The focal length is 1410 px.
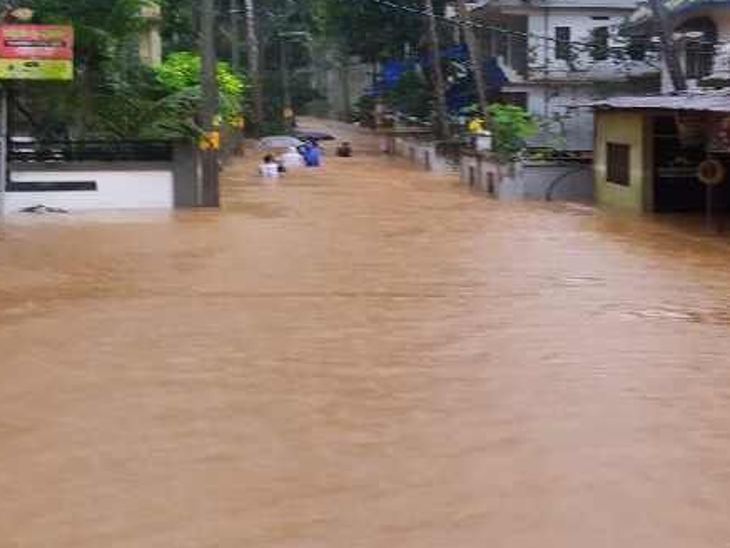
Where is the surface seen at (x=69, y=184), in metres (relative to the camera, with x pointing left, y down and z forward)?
(5.22, -1.61, 25.54)

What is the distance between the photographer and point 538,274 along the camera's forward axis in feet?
58.1

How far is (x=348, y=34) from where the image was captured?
46.7 metres

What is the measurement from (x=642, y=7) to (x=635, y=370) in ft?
86.5

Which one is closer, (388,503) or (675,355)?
(388,503)

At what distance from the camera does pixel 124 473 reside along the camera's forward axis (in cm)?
872

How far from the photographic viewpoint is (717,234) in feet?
73.6

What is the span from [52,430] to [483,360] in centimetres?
396

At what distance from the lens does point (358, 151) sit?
4960 cm

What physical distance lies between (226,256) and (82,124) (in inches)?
301

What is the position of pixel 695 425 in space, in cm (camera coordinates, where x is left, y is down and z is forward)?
(-232, 106, 976)

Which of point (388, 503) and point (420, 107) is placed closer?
point (388, 503)

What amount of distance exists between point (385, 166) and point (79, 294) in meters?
26.8

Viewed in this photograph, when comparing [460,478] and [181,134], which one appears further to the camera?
[181,134]

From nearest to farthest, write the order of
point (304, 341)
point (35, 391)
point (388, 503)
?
point (388, 503) < point (35, 391) < point (304, 341)

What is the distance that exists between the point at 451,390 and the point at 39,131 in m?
17.1

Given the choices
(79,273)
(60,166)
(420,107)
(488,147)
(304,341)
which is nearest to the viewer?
(304,341)

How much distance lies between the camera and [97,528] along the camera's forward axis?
7.68 metres

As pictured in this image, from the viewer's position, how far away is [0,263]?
1869 cm

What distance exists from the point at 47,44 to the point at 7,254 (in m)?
4.07

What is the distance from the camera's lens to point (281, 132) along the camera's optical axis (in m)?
55.3

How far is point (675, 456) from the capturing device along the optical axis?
892 cm

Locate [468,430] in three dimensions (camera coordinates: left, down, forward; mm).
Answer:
(-720, 1068, 9711)
